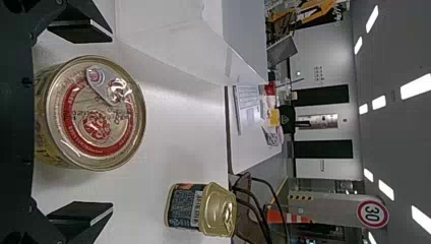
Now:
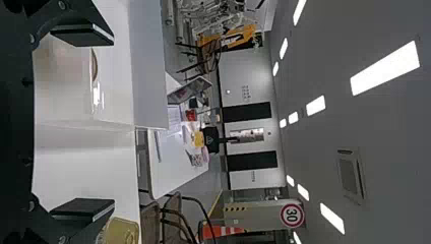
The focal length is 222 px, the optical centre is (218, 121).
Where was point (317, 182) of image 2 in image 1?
[409, 180]
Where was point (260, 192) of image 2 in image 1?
[329, 184]
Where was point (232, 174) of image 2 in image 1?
[298, 161]
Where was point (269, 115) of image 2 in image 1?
[347, 100]
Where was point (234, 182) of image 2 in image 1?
[300, 170]
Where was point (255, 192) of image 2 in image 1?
[324, 183]
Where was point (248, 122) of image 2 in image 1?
[320, 107]
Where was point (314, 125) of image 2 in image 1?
[409, 111]
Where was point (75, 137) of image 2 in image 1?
[168, 77]
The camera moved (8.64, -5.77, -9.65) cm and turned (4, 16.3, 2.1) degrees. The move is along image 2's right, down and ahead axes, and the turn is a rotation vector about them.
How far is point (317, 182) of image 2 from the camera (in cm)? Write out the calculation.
Match in image 1: (409, 180)
Lens distortion: small
Without the rotation = (409, 180) rotated by (-4, -16.3, -2.1) degrees = (323, 180)
Shift in x = 323 − 317 = 6 px, too small to triangulate
Estimated depth ≈ 459.6 cm
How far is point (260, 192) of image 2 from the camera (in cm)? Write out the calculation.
Match in image 1: (329, 184)
Lens distortion: small
Without the rotation = (329, 184) rotated by (-4, -16.3, -2.1) degrees = (262, 192)
Shift in x = 262 − 260 = 2 px, too small to triangulate
Estimated depth ≈ 710.2 cm
